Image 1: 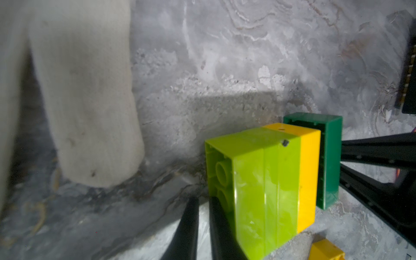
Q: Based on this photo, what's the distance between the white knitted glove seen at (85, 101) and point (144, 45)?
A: 4 cm
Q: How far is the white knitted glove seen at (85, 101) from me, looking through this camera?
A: 6 cm
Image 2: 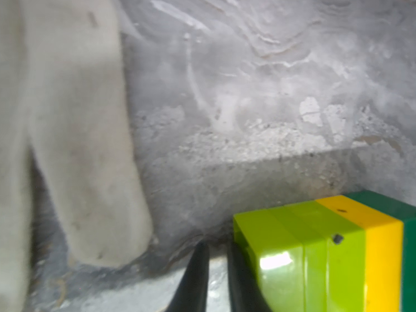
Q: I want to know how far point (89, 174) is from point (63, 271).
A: 5 cm
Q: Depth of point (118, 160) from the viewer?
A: 8 cm
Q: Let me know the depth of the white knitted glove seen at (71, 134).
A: 7 cm
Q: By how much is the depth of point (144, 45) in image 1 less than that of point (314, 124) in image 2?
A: 2 cm
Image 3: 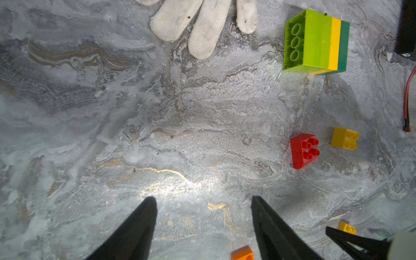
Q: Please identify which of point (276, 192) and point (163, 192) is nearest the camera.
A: point (163, 192)
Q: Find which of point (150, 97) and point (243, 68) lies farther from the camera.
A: point (243, 68)
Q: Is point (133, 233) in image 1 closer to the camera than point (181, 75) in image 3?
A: yes
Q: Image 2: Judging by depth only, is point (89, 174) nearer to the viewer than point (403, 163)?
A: yes
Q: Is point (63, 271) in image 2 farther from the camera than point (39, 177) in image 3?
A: no
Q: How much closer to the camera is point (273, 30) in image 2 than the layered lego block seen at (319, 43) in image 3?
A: 11 cm
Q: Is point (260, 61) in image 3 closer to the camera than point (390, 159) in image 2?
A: no
